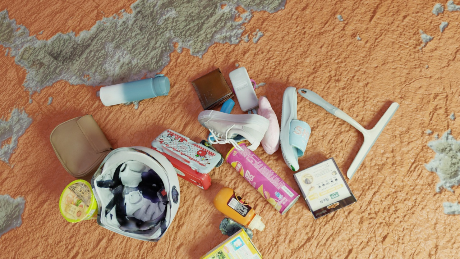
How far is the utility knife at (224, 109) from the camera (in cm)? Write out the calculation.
Opposite edges: (232, 99), (209, 142)
Physical span across the line of sight ≈ 14.5 cm
Span in the image = √((232 − 209)² + (142 − 99)²) = 49 px
Focal length ≈ 330 px
Distance from the camera = focal length × physical span ÷ span in the image = 330 × 14.5 ÷ 49 = 97.7 cm
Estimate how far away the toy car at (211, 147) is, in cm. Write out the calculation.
Opposite edges: (203, 139), (220, 166)
Physical span across the line of sight ≈ 9.0 cm
Span in the image = √((220 − 203)² + (166 − 139)²) = 32 px
Distance from the camera = focal length × physical span ÷ span in the image = 330 × 9.0 ÷ 32 = 92.8 cm
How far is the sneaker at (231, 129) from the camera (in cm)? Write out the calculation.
Opposite edges: (197, 117), (268, 126)
Physical span across the line of sight ≈ 19.0 cm
Span in the image = √((268 − 197)² + (126 − 117)²) = 72 px
Distance from the camera = focal length × physical span ÷ span in the image = 330 × 19.0 ÷ 72 = 87.1 cm
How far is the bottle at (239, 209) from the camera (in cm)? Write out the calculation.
Opposite edges: (219, 190), (261, 231)
Physical span across the line of sight ≈ 15.3 cm
Span in the image = √((261 − 219)² + (231 − 190)²) = 59 px
Distance from the camera = focal length × physical span ÷ span in the image = 330 × 15.3 ÷ 59 = 85.6 cm
